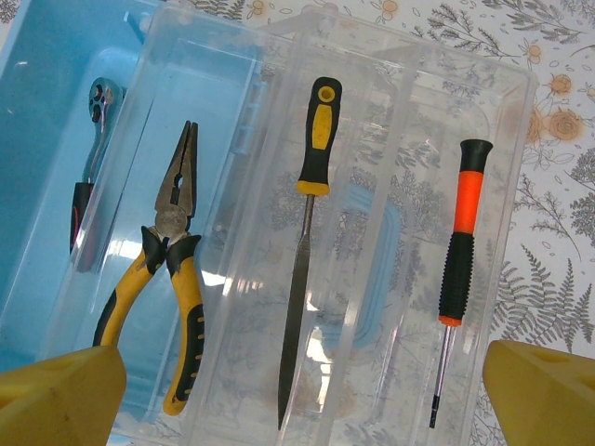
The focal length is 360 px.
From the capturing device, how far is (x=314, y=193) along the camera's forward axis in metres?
0.18

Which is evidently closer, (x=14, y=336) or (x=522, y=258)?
(x=14, y=336)

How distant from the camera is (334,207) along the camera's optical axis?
0.984ft

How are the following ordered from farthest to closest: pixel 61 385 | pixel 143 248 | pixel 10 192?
1. pixel 10 192
2. pixel 143 248
3. pixel 61 385

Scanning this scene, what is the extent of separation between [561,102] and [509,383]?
340 millimetres

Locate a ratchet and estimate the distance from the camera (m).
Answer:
(93, 158), 0.278 m

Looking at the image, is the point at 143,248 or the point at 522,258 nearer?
the point at 143,248

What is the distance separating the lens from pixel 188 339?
7.70 inches

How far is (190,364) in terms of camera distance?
0.637ft

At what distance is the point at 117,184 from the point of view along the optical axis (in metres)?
0.29

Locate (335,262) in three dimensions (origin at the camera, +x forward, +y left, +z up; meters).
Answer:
(0.295, -0.028, -0.032)

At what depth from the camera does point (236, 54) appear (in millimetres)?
234

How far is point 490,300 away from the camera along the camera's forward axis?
300mm

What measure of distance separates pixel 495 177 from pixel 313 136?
0.21 metres

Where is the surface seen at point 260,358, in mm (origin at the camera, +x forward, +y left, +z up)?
(282, 31, -105)

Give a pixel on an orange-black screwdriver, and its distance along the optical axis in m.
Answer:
[460,261], 0.179 m

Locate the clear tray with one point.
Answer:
(410, 121)

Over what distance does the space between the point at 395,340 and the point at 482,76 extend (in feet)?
0.80

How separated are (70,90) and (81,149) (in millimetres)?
46

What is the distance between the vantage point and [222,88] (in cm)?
30.3

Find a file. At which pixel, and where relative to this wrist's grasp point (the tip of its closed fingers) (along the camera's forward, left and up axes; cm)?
[299,283], offset (8.4, 0.1, 0.6)
